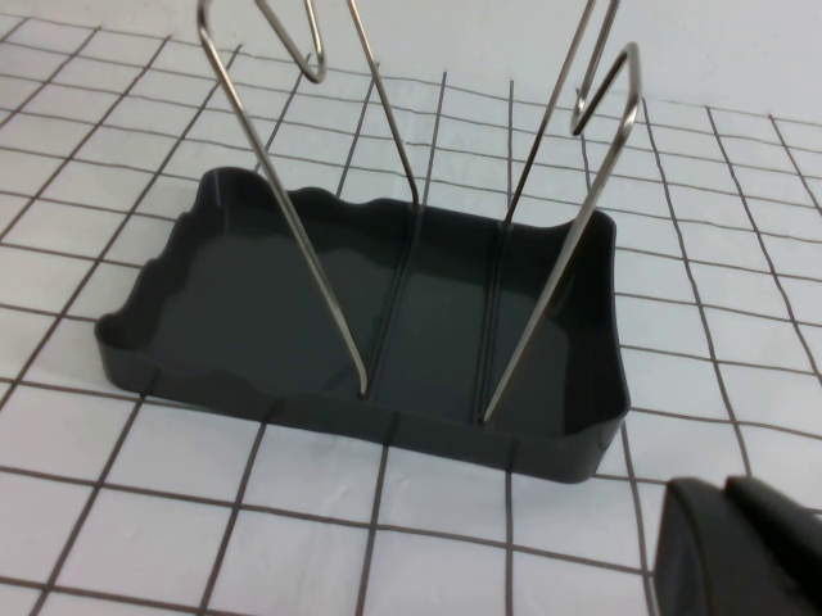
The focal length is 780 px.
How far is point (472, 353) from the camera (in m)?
0.378
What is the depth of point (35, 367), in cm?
33.3
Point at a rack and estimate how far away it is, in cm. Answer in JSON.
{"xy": [257, 309], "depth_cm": 37.9}
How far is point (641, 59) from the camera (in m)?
0.593
